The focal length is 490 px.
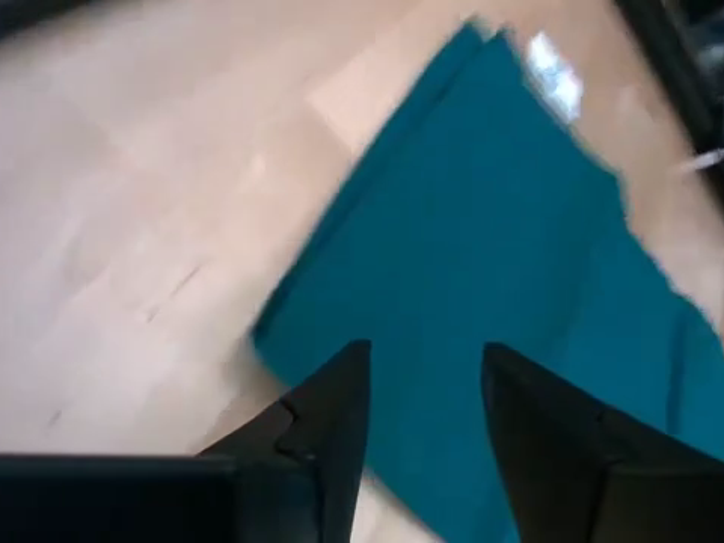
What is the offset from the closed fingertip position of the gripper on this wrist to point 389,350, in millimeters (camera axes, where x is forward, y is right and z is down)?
(60, -4, 7)

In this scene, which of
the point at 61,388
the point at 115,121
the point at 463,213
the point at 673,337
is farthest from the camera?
the point at 673,337

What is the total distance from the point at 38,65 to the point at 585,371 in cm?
24.6

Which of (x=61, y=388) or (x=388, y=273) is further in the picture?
(x=388, y=273)

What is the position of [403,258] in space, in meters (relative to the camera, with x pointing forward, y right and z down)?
(0.184, 0.016, -0.005)

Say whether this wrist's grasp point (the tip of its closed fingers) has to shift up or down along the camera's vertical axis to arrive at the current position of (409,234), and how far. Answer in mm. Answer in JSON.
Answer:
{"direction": "up", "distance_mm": 35}

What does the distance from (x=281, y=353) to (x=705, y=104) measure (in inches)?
18.55

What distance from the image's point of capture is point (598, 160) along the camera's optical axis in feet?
1.01

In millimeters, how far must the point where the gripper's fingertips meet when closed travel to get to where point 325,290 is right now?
59

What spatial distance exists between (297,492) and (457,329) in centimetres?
14.9

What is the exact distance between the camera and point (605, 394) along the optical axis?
0.800ft

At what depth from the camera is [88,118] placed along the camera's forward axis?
0.423ft

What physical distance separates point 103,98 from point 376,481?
13.7 centimetres

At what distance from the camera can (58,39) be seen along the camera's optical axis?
129 mm

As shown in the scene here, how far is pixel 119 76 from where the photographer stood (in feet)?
0.45

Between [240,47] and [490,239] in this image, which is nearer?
[240,47]

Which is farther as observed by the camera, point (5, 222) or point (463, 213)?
point (463, 213)

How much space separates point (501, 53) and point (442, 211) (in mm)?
121

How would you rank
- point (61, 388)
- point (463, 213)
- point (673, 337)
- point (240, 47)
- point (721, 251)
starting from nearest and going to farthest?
point (61, 388) → point (240, 47) → point (463, 213) → point (673, 337) → point (721, 251)

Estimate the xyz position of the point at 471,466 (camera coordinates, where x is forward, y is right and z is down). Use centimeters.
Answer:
(17.9, 4.1, 7.3)

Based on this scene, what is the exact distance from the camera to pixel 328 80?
7.24 inches

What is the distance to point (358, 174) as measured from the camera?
0.597ft

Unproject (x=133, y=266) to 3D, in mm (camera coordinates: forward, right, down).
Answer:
(127, -58, -1)

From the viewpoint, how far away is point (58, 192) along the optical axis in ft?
0.40

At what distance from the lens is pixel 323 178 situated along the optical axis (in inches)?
6.75

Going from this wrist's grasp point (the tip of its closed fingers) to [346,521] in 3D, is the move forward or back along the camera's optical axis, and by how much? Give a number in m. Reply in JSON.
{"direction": "back", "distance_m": 0.031}

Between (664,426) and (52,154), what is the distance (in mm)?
312
